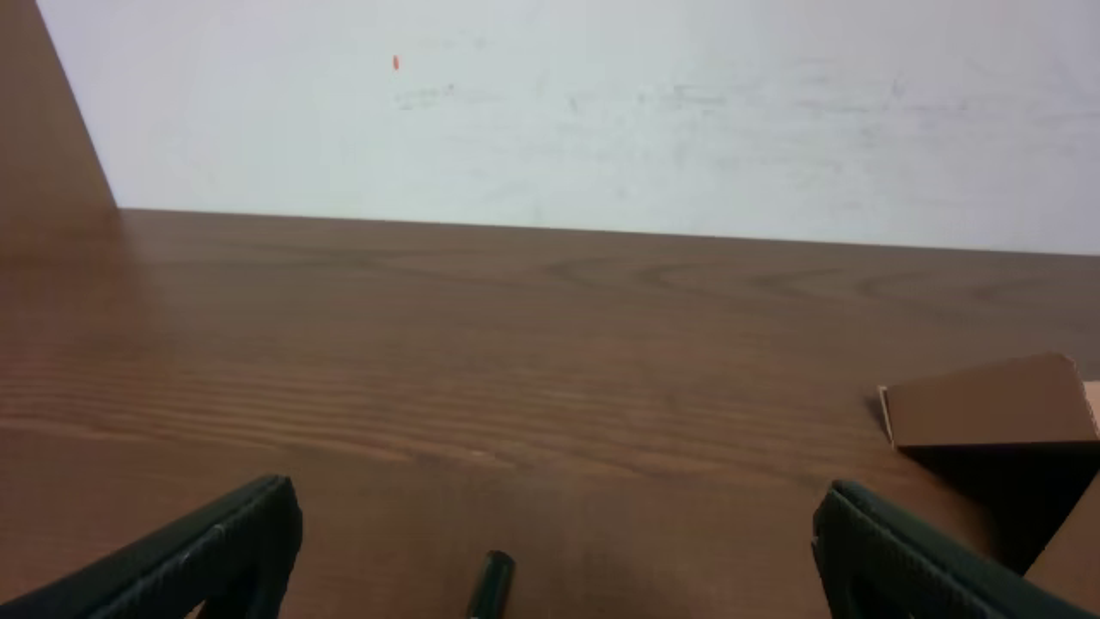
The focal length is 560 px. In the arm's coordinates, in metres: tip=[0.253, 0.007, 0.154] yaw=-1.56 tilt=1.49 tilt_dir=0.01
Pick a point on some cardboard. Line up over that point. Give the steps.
Cardboard: at (1009, 406)
Spot straight below the gripper: below the image
Gap right in the image ≈ 0.215 m
Gap up in the image ≈ 0.135 m
Image right, in the arm's axes = (cos(yaw), sin(yaw)) = (cos(-1.56), sin(-1.56)) = (0.011, -1.000)
Image up, in the arm's axes = (-sin(yaw), cos(yaw)) = (1.000, 0.011)
Move = gap right · image right + gap up · image up = 0.215 · (0.011, -1.000) + 0.135 · (1.000, 0.011) = (0.137, -0.214) m
Goal = tip + move = (0.253, 0.007) + (0.137, -0.214) = (0.390, -0.207) m
Distance to move = √(0.137² + (-0.214)²) = 0.254 m
Lined up before moving (within 0.02 m)? 0.254 ≥ 0.02, so no
